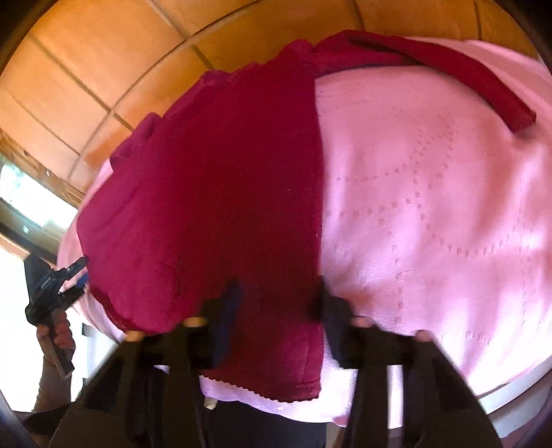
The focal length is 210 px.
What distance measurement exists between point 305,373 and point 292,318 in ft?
0.112

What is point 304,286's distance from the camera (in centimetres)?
11.9

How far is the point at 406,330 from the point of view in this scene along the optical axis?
3.43 inches

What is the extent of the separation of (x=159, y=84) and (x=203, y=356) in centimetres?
65.1

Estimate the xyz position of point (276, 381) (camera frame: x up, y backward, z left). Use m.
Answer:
(-0.087, -0.098, -0.001)

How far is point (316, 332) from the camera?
0.105 metres

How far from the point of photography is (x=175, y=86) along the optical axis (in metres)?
0.441

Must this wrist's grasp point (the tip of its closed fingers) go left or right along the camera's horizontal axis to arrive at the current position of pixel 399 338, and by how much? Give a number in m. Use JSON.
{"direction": "right", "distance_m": 0.049}

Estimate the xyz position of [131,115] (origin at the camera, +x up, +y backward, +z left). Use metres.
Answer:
(0.374, -0.498, 0.470)

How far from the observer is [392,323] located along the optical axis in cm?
9.2

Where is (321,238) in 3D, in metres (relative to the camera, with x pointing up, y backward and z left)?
(-0.006, -0.130, -0.029)

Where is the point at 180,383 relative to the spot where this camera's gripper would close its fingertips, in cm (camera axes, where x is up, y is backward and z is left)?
(-1.0, 8.3, 2.9)

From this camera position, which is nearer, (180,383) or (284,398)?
(180,383)

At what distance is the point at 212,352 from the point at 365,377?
0.054 metres

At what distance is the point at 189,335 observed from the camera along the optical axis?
0.233 ft

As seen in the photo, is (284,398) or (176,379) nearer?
(176,379)

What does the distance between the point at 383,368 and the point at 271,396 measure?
79 millimetres

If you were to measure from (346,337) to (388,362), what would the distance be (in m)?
0.021

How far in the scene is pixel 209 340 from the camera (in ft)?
0.233

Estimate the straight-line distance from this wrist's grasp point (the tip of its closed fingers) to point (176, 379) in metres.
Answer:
0.088

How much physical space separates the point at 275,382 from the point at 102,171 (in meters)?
0.909

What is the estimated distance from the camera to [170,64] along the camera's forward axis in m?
0.373

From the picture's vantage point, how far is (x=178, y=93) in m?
0.465
